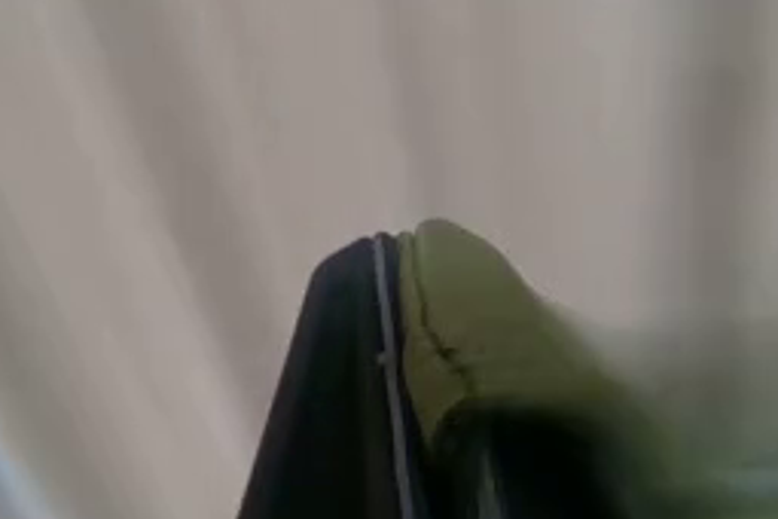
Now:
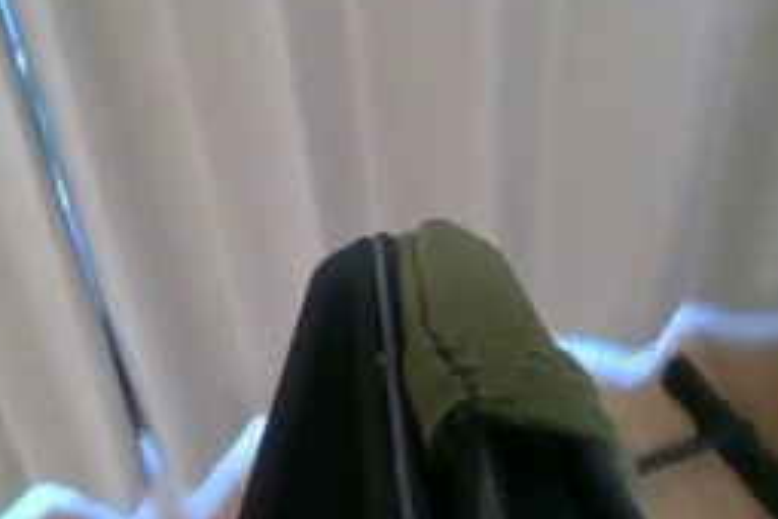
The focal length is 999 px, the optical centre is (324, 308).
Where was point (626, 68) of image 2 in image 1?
[568, 279]
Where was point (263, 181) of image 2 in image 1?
[215, 452]
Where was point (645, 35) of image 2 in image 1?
[579, 247]
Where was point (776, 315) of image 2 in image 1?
out of view
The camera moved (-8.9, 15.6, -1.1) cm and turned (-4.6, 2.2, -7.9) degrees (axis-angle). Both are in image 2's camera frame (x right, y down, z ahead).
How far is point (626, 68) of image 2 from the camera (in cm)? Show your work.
Same point in image 1: (568, 279)
Lens distortion: small
Corrected for the turn = (568, 279) rotated by (4.6, -2.2, 7.9) degrees = (536, 230)
Parallax in y = 230 − 68 = 162 px
Pixels from centre = 230 − 308 = -78 px
Depth = (focal length × move down − pixels from centre × move ahead) ÷ parallax = (999 × 15.6 − (-78) × (-1.1)) ÷ 162 = (15584.4 − 85.8) ÷ 162 = 15498.6 ÷ 162 = 95.7 cm
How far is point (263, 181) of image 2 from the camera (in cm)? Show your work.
Same point in image 1: (215, 452)
Lens distortion: small
Corrected for the turn = (215, 452) rotated by (4.6, -2.2, 7.9) degrees = (164, 353)
Parallax in y = 353 − 181 = 172 px
Pixels from centre = 353 − 308 = 45 px
Depth = (focal length × move down − pixels from centre × move ahead) ÷ parallax = (999 × 15.6 − 45 × (-1.1)) ÷ 172 = (15584.4 − (-49.5)) ÷ 172 = 15633.9 ÷ 172 = 90.9 cm
